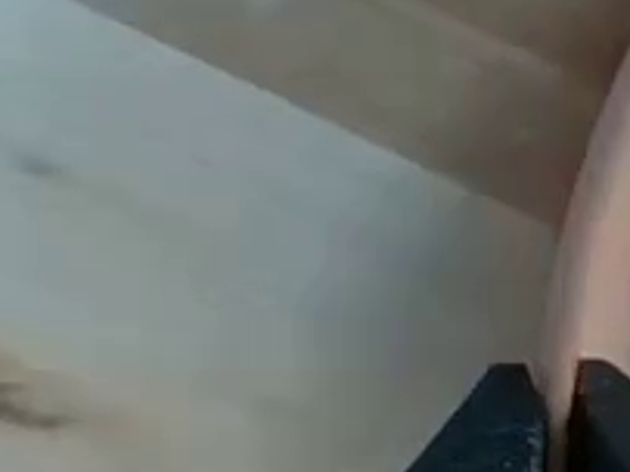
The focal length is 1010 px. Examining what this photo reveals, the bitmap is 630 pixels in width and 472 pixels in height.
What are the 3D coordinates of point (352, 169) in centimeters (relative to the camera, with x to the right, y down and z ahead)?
(0.5, -0.8, 12.0)

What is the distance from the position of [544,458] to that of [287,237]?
50mm

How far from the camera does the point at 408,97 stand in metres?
0.117

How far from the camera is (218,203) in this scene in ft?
0.403

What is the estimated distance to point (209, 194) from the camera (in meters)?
0.122

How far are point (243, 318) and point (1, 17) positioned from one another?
0.145ft

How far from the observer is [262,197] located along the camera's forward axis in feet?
0.400

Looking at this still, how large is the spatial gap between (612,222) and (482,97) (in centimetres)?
2.2

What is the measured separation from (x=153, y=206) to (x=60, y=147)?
0.012 m

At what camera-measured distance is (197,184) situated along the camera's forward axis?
0.401 ft

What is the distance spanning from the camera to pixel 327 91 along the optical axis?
11.7cm

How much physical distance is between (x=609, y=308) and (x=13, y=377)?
7.5 cm

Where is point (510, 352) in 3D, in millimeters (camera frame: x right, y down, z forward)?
(25, 15, 126)

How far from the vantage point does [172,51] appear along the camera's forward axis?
4.61 inches

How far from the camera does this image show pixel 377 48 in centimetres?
11.5

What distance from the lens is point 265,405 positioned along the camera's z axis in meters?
0.131

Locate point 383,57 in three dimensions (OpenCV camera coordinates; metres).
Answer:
(0.008, -0.020, 0.115)

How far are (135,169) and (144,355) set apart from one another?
0.079 ft
